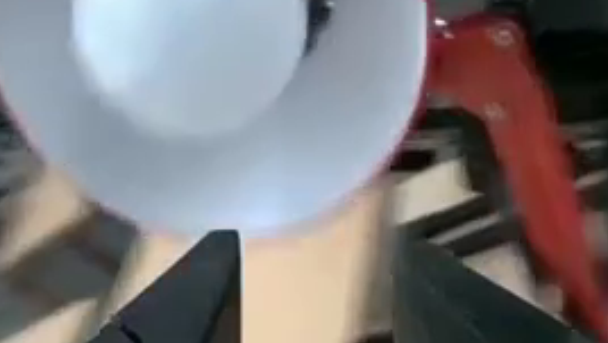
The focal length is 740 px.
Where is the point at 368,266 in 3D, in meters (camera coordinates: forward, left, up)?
(1.055, -0.089, -0.134)

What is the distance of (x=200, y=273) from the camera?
0.299ft

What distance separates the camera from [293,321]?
110.0 centimetres

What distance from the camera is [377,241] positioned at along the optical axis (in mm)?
1071

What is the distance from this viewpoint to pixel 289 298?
1.151m

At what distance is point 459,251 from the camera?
3.049ft

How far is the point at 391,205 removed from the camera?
1.106 meters

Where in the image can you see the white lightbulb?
(189,19)

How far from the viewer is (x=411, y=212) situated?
1.053 meters

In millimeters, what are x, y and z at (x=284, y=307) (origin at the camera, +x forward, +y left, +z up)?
(1143, 32, -209)

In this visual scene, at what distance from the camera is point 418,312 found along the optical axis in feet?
0.303
